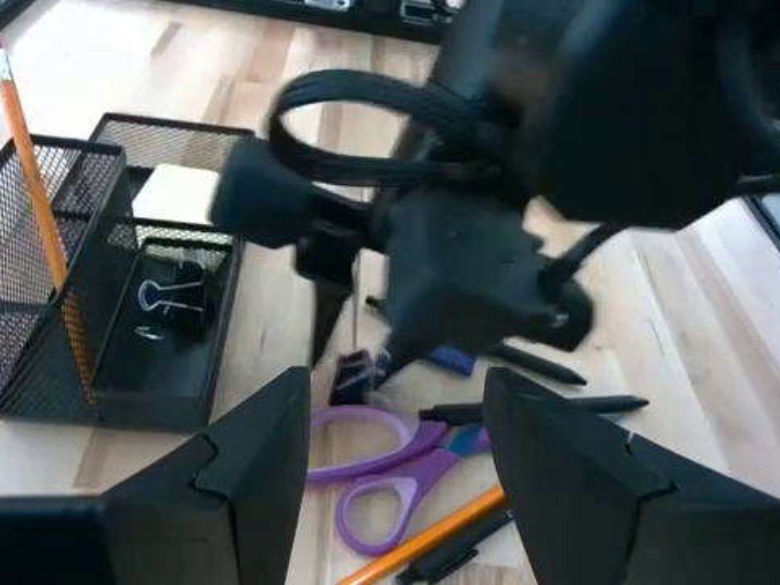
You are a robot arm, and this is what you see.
Sliding the orange pencil located at (33, 163) straight sideways out of the frame, which way is the shorter trip, left or right?
left

Which way in the image would the orange pencil located at (33, 163) need to slide to cover the binder clip located at (166, 299), left or right?
right

Would pulling the binder clip located at (166, 299) to the left bring it closer to the centre of the photo?
no

